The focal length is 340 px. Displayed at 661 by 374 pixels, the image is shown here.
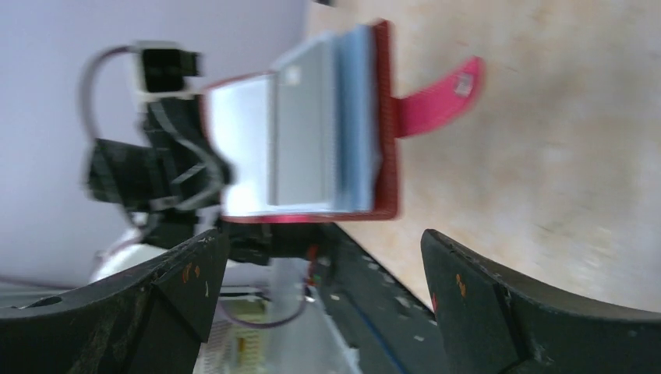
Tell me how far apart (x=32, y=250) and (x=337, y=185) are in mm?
803

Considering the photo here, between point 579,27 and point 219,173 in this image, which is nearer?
point 579,27

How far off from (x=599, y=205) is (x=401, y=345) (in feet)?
0.665

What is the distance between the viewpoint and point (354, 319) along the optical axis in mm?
383

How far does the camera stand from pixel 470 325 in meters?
0.098

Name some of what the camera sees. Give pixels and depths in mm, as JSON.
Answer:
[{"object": "credit cards", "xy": [327, 132], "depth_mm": 184}]

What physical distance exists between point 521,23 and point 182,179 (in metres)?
0.273

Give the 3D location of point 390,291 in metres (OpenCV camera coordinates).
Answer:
(0.057, 0.098, 0.323)

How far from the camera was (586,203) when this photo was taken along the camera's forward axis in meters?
0.161

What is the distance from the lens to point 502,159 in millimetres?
210

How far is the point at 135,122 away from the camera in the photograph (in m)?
0.688

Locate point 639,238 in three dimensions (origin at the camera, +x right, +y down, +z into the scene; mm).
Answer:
(130, 21, 140)

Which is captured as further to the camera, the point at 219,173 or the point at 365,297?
the point at 365,297

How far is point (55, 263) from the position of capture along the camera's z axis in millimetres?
701

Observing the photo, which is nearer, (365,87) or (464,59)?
(365,87)

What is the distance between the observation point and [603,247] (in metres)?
0.153

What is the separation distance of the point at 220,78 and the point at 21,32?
0.345 meters

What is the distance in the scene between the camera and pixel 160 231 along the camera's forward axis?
0.402 metres
